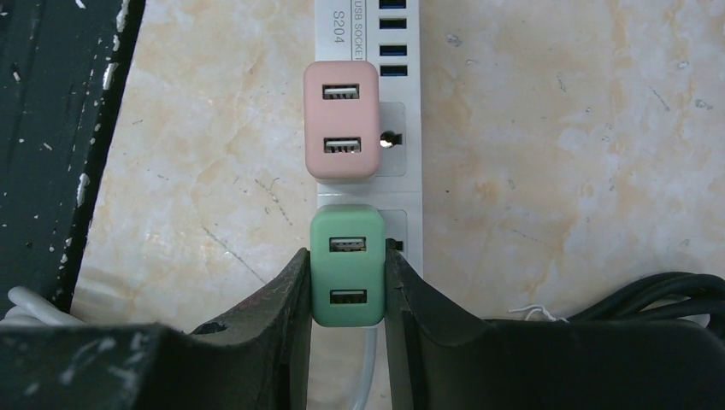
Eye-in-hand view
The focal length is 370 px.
From this vantage point, how far off is the pink plug located at (342, 120)?
(1) 21.7 inches
(2) 10.2 inches
(3) 4.8 inches
3
Identify whichever of pixel (568, 285) and the green plug located at (347, 266) lies farther from the camera.
(1) pixel (568, 285)
(2) the green plug located at (347, 266)
1
Say whether pixel (405, 49) sits closer to the lens than pixel (339, 163) does.
(1) No
(2) Yes
1
